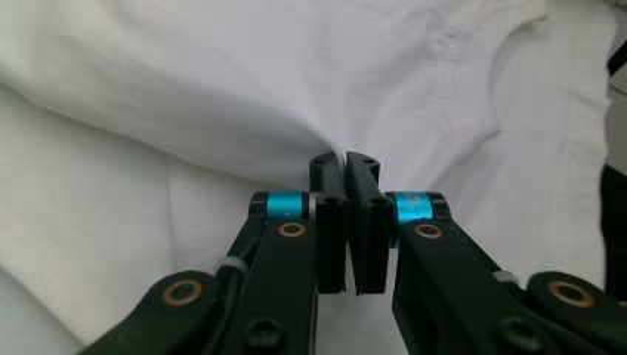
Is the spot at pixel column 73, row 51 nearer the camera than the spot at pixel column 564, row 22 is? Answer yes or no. Yes.
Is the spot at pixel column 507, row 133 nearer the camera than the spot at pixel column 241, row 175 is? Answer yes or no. No.
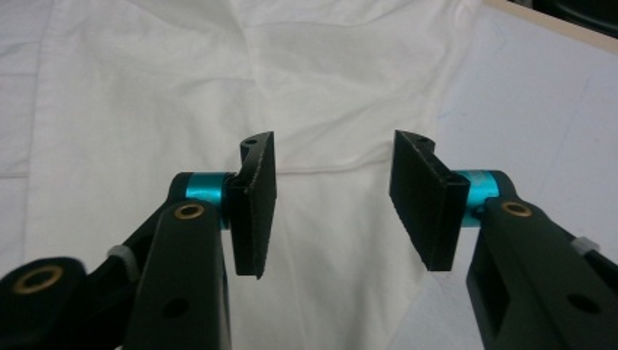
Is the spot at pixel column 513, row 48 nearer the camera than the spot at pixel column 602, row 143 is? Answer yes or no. No.
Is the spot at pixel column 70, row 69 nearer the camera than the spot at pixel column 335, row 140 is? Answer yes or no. No.
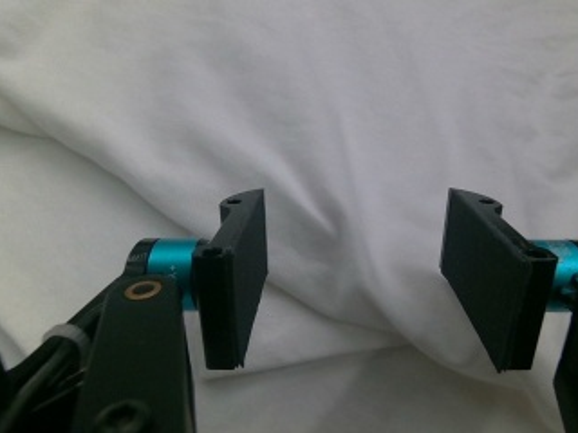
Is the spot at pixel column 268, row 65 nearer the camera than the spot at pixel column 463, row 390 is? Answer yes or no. No.
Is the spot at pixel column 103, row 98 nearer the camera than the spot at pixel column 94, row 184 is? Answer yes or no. No.
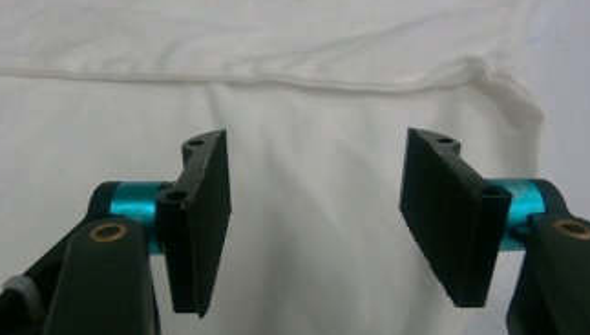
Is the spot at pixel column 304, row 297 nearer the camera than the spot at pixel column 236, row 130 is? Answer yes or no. Yes.
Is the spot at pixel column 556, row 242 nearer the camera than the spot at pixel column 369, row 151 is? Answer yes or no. Yes.
